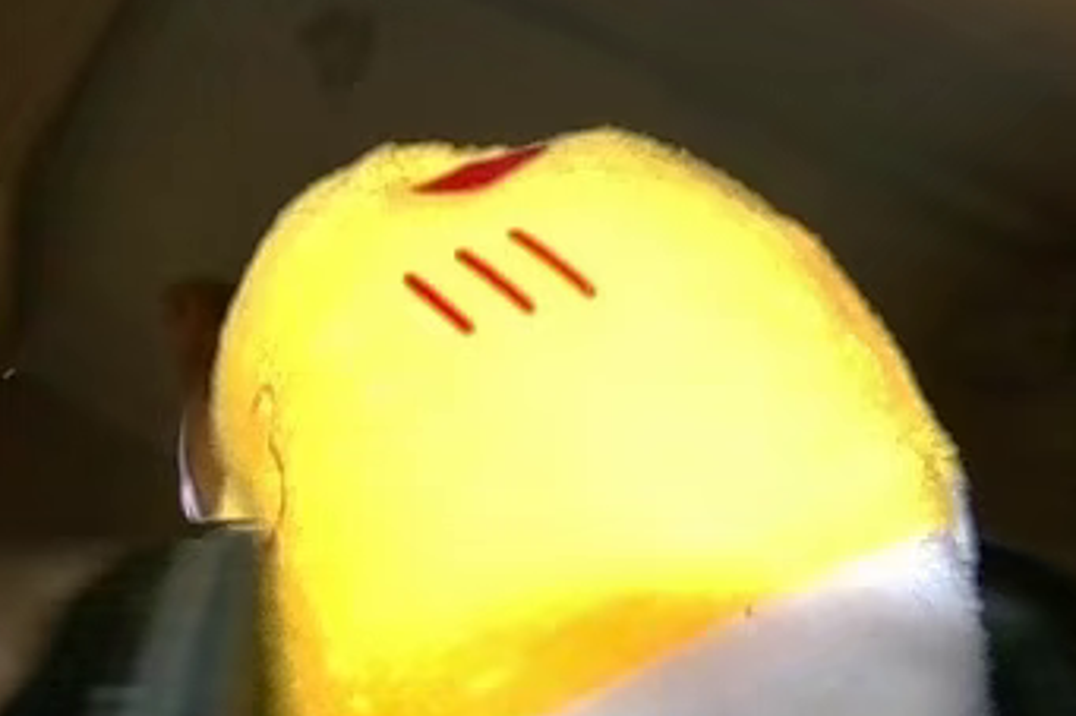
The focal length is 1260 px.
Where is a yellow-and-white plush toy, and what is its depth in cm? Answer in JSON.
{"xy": [597, 474], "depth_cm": 7.5}
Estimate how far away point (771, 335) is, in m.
0.081
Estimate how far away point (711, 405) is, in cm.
7.7
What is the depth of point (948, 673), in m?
0.072
